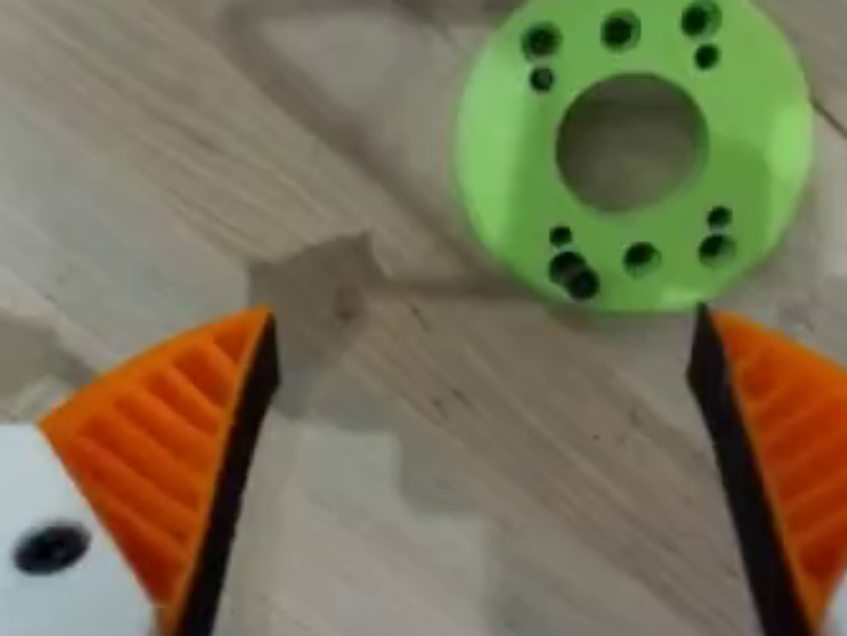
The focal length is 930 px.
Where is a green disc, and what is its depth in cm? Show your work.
Position in the image: (629, 19)
Opposite edges: (456, 137), (810, 137)
Apparent size = 810 - 456 = 354 px
Real size: about 8.8 cm
Distance from the camera = focal length * real size / apparent size = 930 * 8.8 / 354 = 23.1 cm
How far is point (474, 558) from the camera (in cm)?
28.8
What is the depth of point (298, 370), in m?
0.27
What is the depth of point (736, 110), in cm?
22.8
